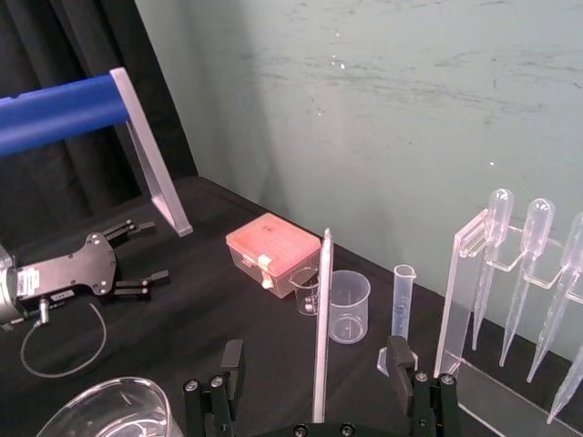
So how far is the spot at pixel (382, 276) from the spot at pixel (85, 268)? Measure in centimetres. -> about 37 centimeters
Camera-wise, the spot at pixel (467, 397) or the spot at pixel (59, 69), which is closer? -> the spot at pixel (467, 397)
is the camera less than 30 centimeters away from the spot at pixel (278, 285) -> no
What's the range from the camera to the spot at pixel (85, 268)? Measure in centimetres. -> about 39 centimeters
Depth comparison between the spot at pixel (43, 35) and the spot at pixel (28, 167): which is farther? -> the spot at pixel (28, 167)
